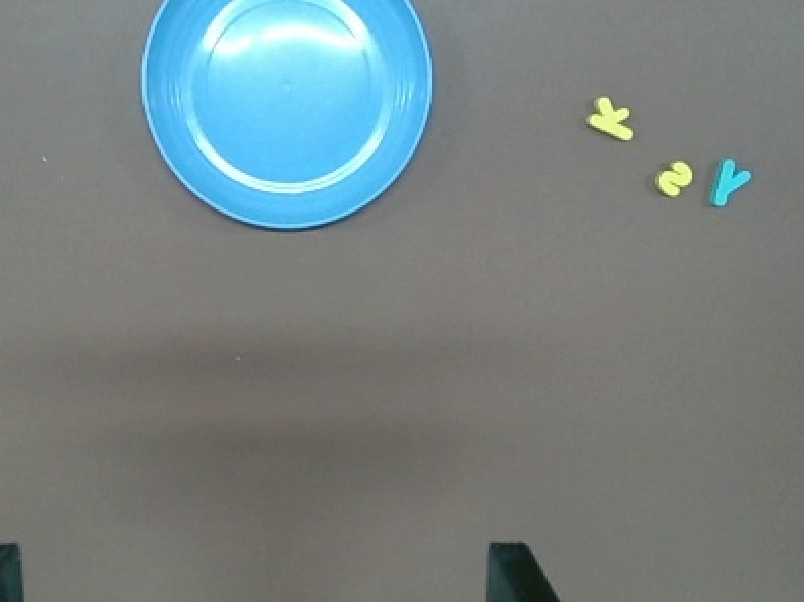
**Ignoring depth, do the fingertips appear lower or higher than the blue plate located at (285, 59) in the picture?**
The fingertips are lower in the picture.

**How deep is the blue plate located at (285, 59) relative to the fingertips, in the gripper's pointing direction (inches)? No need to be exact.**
About 16 in.

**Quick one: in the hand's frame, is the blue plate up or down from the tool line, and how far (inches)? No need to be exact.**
Target offset 7 in up.

